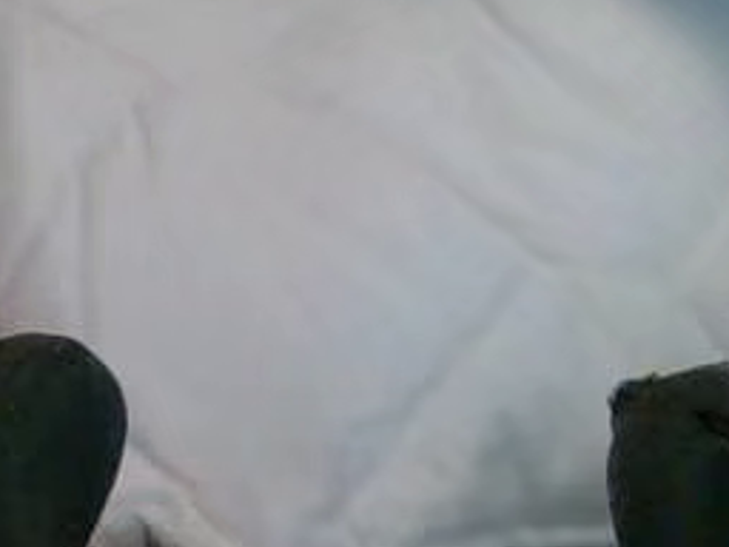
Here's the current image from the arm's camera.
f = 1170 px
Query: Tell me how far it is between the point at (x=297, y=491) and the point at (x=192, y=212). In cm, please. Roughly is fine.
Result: Around 8 cm.
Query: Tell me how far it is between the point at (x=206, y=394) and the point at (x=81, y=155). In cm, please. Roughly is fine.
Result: Around 7 cm.
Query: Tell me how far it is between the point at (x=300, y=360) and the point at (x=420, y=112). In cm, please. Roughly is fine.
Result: Around 8 cm.
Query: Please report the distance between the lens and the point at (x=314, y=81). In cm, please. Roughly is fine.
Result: Around 31 cm.
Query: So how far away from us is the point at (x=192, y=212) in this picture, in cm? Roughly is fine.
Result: Around 29 cm.
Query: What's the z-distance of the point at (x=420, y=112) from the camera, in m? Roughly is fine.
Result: Around 0.31 m.
